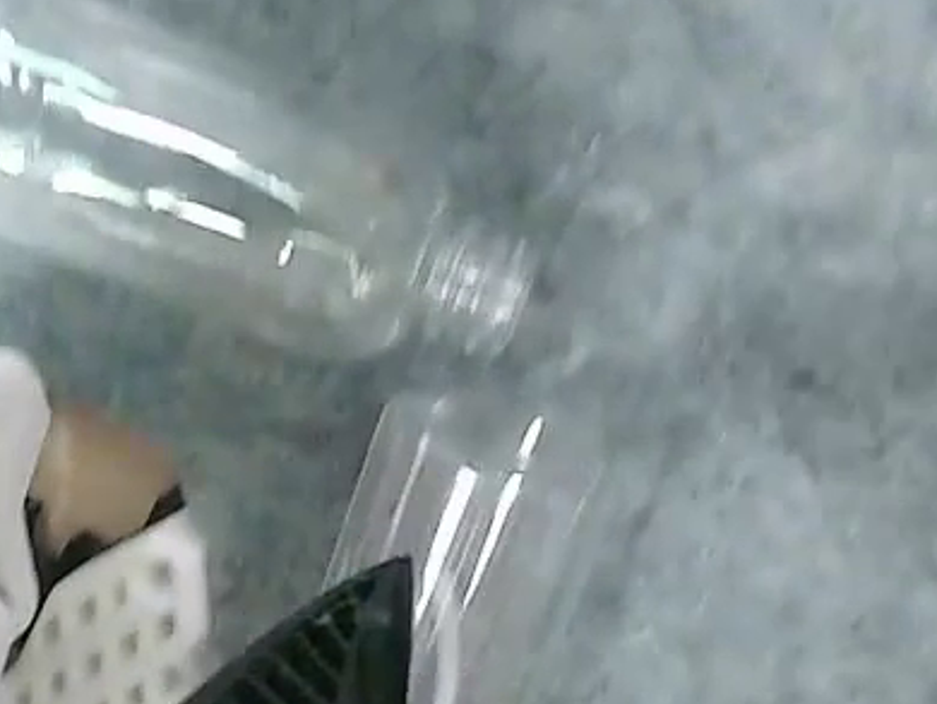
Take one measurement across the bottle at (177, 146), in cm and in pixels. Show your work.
Actual size ~ 4.6 cm
Edge pixels: (125, 279), (214, 53)
Size in pixels = sqrt((214 - 125)**2 + (279 - 53)**2) = 243 px
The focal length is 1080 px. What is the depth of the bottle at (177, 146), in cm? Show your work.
Depth = focal length * actual size / size in pixels = 1080 * 4.6 / 243 = 20.4 cm
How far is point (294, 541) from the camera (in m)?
0.216
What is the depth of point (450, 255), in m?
0.200
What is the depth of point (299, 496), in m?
0.214
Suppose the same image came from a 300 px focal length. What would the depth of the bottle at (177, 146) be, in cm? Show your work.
Depth = focal length * actual size / size in pixels = 300 * 4.6 / 243 = 5.7 cm
